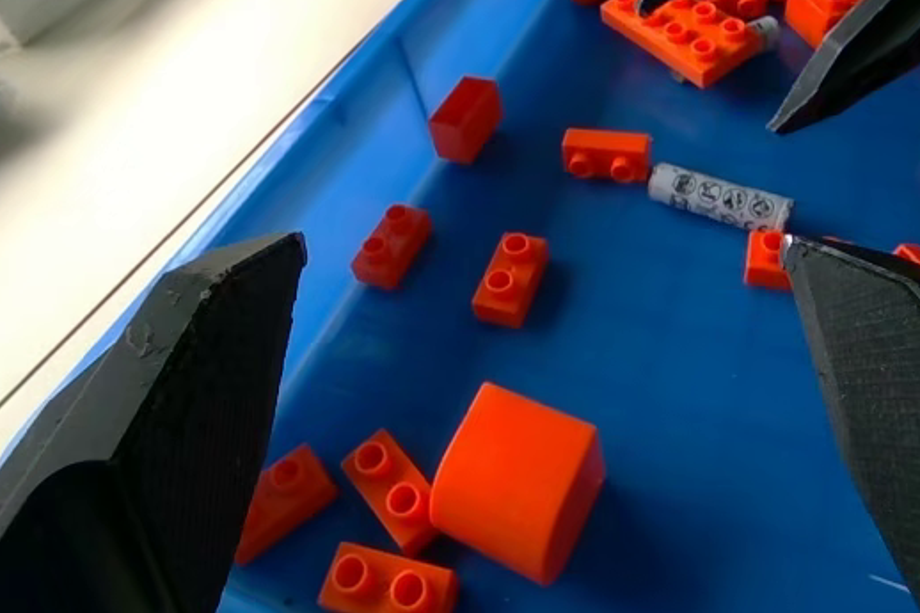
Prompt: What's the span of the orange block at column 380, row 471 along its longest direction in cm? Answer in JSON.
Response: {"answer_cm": 3.1}

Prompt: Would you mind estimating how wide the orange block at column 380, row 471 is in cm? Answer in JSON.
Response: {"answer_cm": 1.5}

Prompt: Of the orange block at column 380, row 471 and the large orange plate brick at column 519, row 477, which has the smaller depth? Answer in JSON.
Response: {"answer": "large orange plate brick"}

